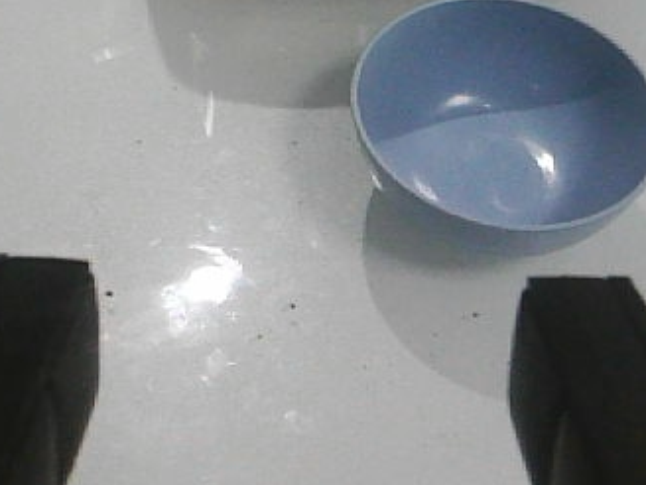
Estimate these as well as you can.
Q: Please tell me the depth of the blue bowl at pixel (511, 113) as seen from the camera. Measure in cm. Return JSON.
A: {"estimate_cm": 47.0}
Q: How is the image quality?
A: Slightly grainy and soft, with bright glare
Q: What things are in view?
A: A blue bowl, two dark gripper fingers, and part of a pale object at the top edge are in view on a shiny, light surface with small dark specks.
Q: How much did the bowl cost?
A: The photo can't show what the bowl cost.
